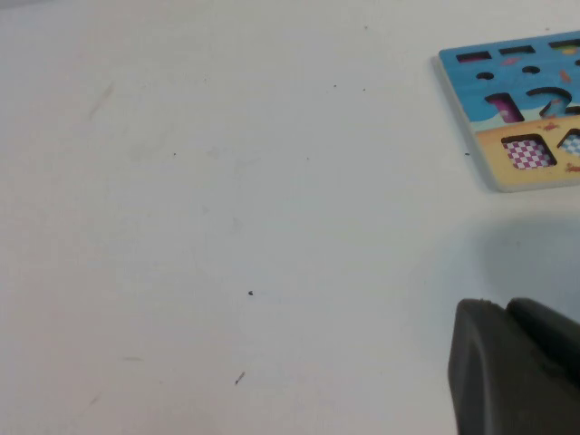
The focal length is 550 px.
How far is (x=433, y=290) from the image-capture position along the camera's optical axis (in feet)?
0.856

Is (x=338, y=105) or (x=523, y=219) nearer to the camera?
(x=523, y=219)

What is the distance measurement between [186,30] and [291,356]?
384mm

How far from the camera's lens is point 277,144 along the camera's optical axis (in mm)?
369

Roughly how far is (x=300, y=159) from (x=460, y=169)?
99 mm

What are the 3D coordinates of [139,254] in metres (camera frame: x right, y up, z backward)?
(-0.085, -0.017, -0.307)

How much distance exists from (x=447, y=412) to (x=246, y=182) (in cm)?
18.4

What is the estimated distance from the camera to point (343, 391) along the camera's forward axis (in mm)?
229

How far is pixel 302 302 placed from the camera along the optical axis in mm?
267

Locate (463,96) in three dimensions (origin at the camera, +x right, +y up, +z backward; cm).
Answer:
(11.5, 8.5, -37.2)

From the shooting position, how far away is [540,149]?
1.048ft

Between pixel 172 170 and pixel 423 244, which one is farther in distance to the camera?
pixel 172 170

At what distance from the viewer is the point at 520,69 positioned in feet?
1.257

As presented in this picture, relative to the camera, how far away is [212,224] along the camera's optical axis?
0.318 m

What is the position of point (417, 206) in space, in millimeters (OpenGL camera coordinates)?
(70, 9, -306)

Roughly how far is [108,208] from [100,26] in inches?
11.85

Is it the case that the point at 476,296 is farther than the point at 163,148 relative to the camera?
No

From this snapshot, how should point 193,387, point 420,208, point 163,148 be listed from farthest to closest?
point 163,148, point 420,208, point 193,387

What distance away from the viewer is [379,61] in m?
0.435

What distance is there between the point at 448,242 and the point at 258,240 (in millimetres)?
100

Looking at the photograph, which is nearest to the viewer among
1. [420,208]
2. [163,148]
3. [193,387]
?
[193,387]

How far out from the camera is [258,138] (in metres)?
0.377

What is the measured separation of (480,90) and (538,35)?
9.6 centimetres
